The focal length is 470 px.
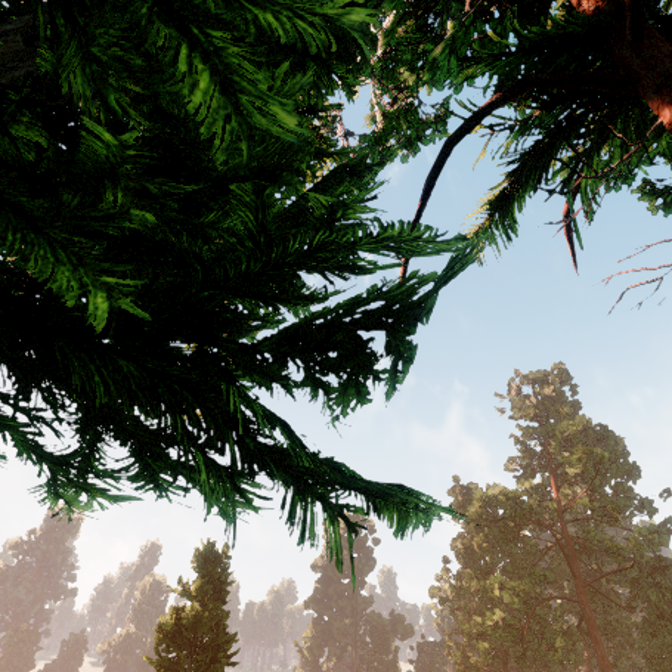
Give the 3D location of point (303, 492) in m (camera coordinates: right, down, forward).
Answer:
(-0.20, 0.94, 2.70)

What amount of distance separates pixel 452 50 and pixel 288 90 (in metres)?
4.94

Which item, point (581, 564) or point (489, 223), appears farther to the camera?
point (581, 564)

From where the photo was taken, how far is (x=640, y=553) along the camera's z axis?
141 ft

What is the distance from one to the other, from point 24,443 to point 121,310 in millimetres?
1059

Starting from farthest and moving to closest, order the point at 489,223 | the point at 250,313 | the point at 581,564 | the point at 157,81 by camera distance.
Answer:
1. the point at 581,564
2. the point at 489,223
3. the point at 157,81
4. the point at 250,313

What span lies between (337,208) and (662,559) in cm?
5939

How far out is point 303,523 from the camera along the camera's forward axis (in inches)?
108

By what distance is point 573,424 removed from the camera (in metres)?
52.5

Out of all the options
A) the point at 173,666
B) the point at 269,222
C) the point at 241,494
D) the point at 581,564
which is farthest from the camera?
the point at 581,564

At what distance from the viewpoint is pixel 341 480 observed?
8.13 ft

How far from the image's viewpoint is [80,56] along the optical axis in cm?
112

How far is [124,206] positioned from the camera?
124cm

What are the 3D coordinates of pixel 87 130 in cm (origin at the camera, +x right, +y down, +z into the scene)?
(-174, -140, 338)

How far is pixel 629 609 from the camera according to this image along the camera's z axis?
149 feet

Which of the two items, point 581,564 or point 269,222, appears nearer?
point 269,222

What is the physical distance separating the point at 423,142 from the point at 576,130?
18.0 feet

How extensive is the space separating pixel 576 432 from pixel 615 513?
8621 millimetres

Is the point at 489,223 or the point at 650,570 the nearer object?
the point at 489,223

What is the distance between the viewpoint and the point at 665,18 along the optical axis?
6402 millimetres

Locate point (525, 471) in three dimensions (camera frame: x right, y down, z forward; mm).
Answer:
(24872, 18367, 62351)

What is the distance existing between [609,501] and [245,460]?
5511cm

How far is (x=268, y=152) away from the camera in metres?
4.31
